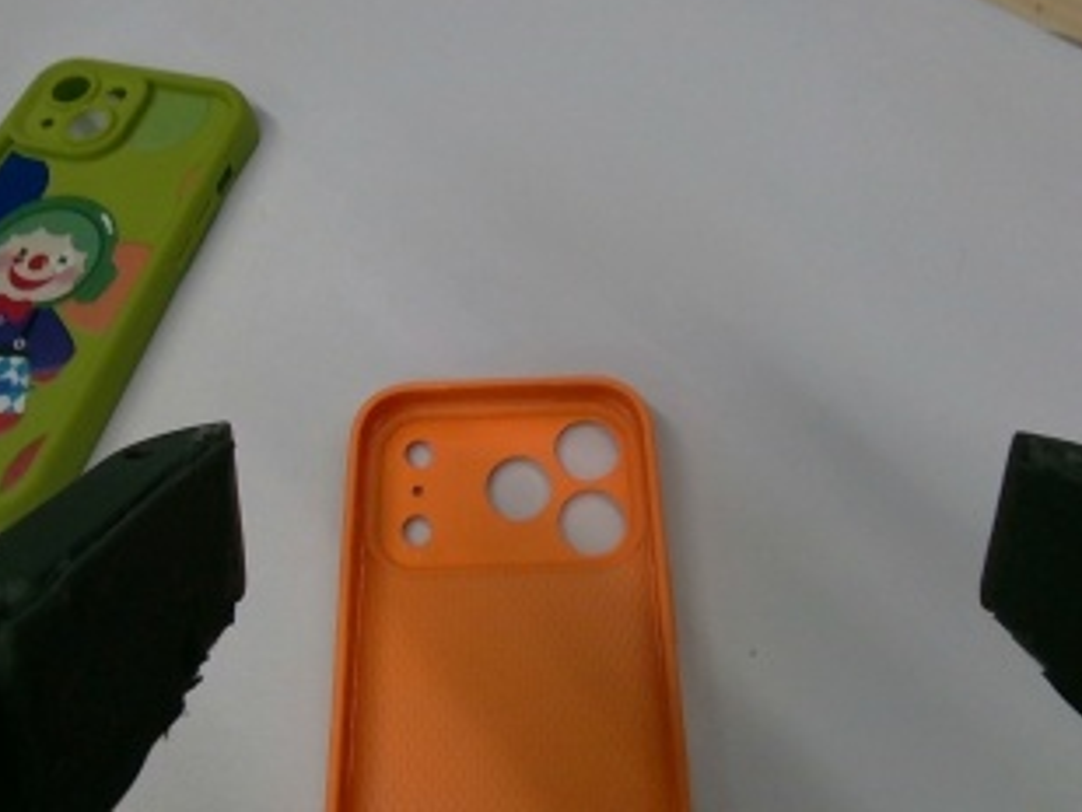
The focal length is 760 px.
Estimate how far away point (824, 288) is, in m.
0.216
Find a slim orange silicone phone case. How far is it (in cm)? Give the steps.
Location: (505, 677)
Endpoints: (341, 595), (667, 595)
Size in pixels = 667 - 341 = 326 px
Actual size ≈ 7.6 cm
Depth = focal length * actual size / size in pixels = 760 * 7.6 / 326 = 17.7 cm
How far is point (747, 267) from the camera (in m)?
0.220
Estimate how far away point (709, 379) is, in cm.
20.5
